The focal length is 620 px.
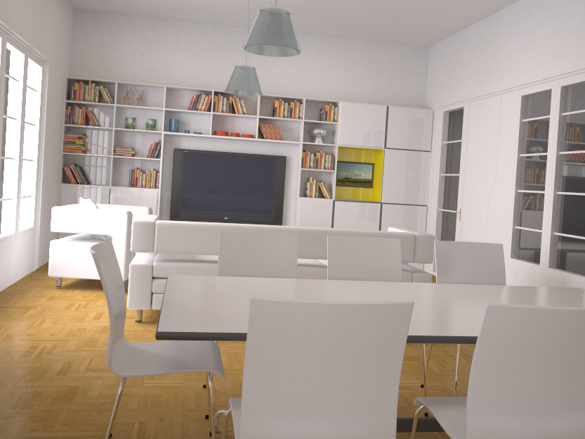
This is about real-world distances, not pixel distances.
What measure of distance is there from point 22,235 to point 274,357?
580 centimetres

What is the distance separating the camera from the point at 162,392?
11.9 feet

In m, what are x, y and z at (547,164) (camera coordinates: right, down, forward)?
(2.64, -0.56, 6.37)

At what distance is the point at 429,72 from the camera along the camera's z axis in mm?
9696

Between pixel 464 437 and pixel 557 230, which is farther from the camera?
pixel 557 230

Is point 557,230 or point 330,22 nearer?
point 557,230

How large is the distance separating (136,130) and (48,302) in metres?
3.58

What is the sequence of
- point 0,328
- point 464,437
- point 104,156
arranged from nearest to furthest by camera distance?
point 464,437 → point 0,328 → point 104,156

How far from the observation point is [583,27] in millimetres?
5849

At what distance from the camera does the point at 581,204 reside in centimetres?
587

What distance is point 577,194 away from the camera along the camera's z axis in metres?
5.92

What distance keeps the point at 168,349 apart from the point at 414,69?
7.93 metres

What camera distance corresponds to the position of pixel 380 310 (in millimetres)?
1763

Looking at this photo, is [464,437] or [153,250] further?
[153,250]

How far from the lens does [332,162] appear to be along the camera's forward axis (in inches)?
365

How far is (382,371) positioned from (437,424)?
1.25m

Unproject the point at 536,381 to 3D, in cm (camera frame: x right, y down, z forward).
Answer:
(75, 50, 193)

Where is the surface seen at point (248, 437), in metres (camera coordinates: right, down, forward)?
(-0.12, 0.63, 1.82)

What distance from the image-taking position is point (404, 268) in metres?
5.84

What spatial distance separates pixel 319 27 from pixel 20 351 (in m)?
6.36

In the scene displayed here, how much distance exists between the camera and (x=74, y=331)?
4837mm

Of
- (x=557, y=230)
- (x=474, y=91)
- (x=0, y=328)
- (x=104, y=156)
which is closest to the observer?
(x=0, y=328)

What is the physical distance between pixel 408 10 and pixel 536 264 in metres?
3.54
